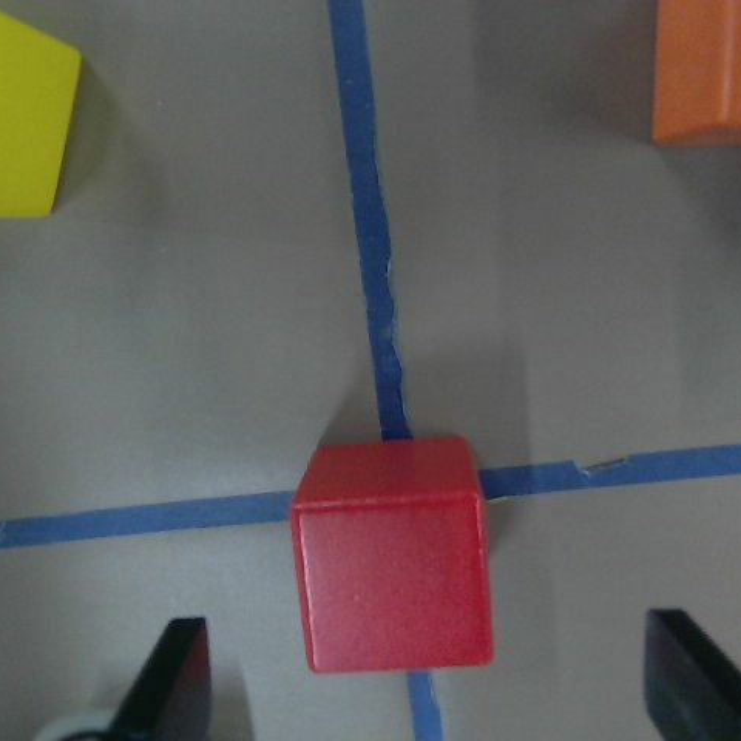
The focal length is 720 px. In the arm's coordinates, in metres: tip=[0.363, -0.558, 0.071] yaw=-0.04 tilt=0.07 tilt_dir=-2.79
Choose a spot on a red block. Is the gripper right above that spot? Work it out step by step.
Red block: at (388, 516)
Going straight down, the gripper lands at: (421, 585)
Gap right in the picture: about -0.008 m
Gap up in the picture: about 0.018 m
Picture right, in the arm's axes = (cos(yaw), sin(yaw)) = (cos(-0.04), sin(-0.04)) = (0.999, -0.040)
Picture up, in the arm's axes = (-sin(yaw), cos(yaw)) = (0.040, 0.999)
Move = gap right * picture right + gap up * picture up = -0.008 * (0.999, -0.040) + 0.018 * (0.040, 0.999) = (-0.007, 0.018) m
Target = tip + move = (0.363, -0.558) + (-0.007, 0.018) = (0.356, -0.540) m
Length of the move = sqrt((-0.007)^2 + 0.018^2) = 0.019 m
Lined up (within 0.02 m)? 0.019 < 0.02, so yes
